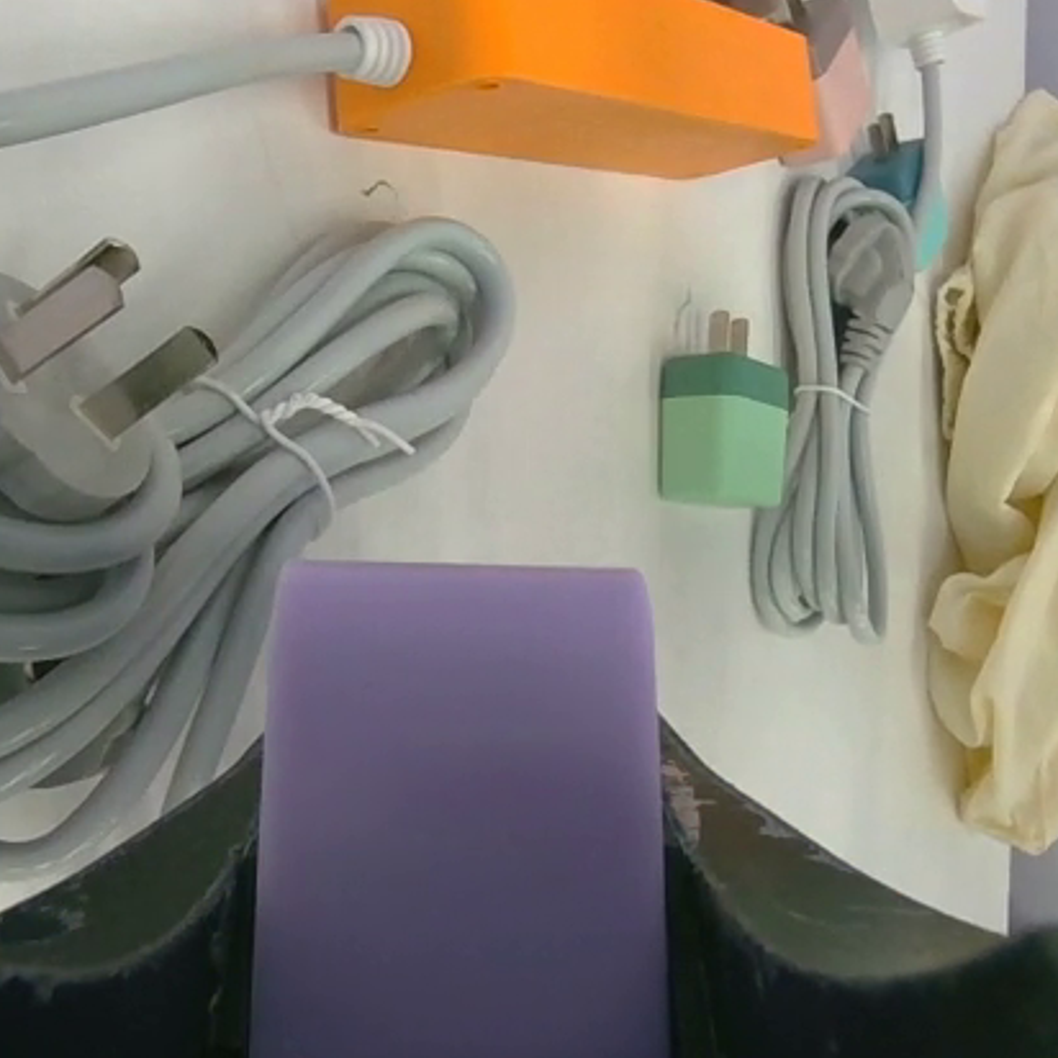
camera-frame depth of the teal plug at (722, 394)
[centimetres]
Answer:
roughly 34.0 centimetres
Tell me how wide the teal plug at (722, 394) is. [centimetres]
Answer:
roughly 4.1 centimetres
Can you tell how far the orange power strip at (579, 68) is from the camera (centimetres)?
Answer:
roughly 24.2 centimetres
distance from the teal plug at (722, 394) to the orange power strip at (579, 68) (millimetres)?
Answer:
roughly 125 millimetres
